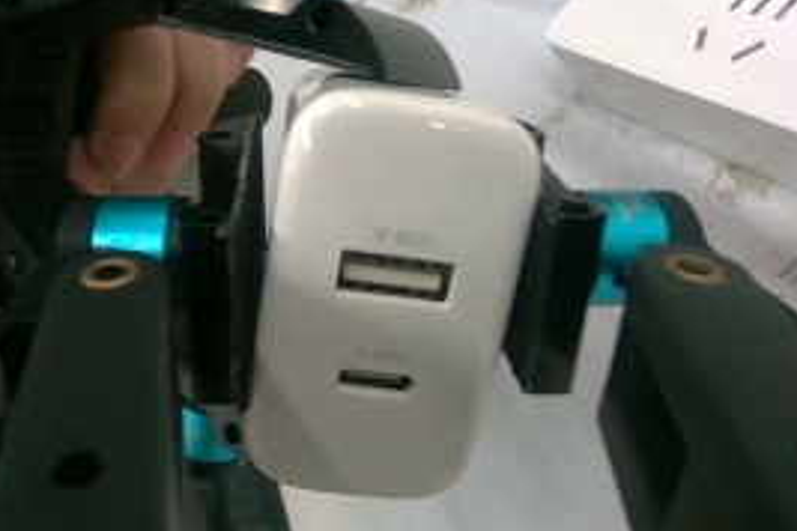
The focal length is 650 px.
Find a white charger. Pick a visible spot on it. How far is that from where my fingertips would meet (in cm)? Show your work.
Where the fingertips would meet: pixel (363, 252), depth ≈ 11.2 cm
White charger: pixel (398, 293), depth ≈ 8.8 cm
Forward = object depth - fingertip depth = 8.8 - 11.2 = -2.4 cm
Right of the fingertips ≈ 0.3 cm
Down from the fingertips ≈ 0.4 cm
Straight-line distance = sqrt(forward^2 + right^2 + down^2) = sqrt((-2.4)^2 + 0.3^2 + 0.4^2) = 2.5 cm
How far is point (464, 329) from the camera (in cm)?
8.9
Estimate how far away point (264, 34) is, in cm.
9.6
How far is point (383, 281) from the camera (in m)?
0.088
